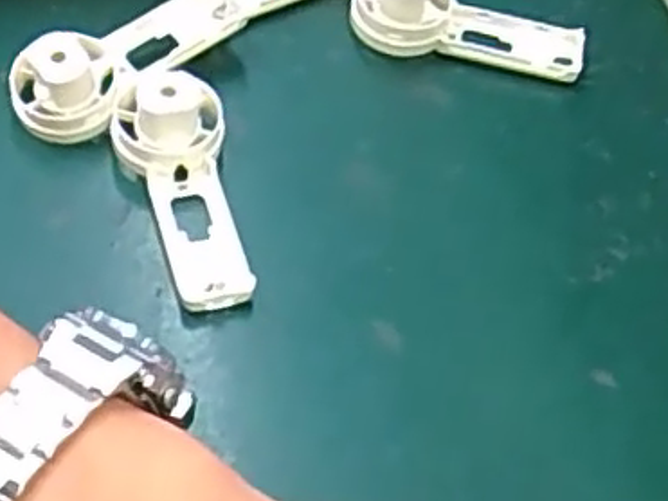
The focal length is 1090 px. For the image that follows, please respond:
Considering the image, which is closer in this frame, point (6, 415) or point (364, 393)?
point (6, 415)

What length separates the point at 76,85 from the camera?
383mm

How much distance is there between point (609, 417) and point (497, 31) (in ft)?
0.566

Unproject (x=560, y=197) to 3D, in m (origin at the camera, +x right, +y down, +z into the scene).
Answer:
(0.084, -0.020, 0.408)

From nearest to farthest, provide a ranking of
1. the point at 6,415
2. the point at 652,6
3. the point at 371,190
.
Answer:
the point at 6,415 < the point at 371,190 < the point at 652,6

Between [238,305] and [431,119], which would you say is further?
[431,119]

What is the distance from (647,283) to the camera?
1.288 ft

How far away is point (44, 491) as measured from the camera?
9.99 inches

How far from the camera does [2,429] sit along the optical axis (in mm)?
261

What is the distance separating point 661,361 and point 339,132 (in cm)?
14.1

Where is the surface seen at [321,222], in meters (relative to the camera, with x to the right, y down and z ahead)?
(-0.005, -0.010, 0.391)

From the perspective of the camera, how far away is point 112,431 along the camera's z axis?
27.1 cm

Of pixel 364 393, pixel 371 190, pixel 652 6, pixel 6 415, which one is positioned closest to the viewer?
pixel 6 415

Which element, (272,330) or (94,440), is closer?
(94,440)

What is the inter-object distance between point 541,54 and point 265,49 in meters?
0.111

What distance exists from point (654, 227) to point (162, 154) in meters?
0.181

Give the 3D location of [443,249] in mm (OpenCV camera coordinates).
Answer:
(39, 0, 389)

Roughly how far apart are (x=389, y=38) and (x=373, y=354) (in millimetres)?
137

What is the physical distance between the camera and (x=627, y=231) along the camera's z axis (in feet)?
1.327

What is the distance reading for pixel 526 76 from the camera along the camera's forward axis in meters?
0.439

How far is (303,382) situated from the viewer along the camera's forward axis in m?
0.355

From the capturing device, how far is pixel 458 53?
0.441 m
